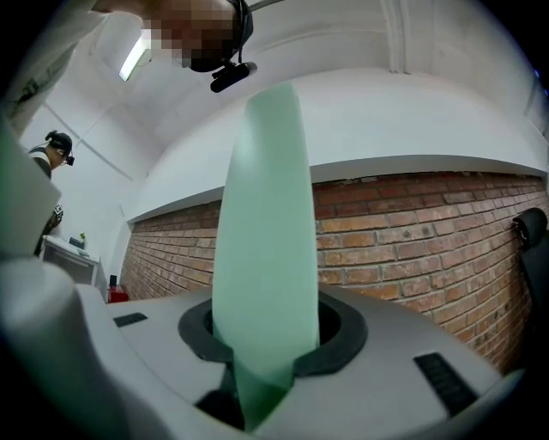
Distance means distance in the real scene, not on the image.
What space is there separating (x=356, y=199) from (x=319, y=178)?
16.3cm

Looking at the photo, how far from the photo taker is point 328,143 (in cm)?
41.1

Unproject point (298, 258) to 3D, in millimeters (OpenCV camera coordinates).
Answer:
(11, 20, 60)

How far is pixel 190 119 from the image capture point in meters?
1.550

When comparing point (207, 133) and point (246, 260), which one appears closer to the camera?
point (246, 260)

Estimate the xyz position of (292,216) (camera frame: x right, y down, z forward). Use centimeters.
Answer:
(0.9, 0.0, 6.7)

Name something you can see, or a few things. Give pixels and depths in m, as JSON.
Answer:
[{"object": "folder", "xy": [262, 283], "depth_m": 0.060}]

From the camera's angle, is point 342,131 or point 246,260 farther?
point 342,131

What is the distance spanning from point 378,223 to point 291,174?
1.523 ft

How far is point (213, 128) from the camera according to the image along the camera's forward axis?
1000mm

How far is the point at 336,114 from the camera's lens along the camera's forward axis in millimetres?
463

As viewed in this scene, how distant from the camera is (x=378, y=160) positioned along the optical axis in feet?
1.116

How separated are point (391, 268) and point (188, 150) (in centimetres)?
158.1

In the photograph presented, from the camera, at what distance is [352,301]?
6.5cm

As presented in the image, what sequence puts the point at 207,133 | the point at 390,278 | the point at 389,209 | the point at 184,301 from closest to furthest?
the point at 184,301, the point at 390,278, the point at 389,209, the point at 207,133

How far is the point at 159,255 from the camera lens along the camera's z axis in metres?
0.781

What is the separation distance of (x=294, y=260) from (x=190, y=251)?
0.798 m

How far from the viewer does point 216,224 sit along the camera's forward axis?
2.163 feet
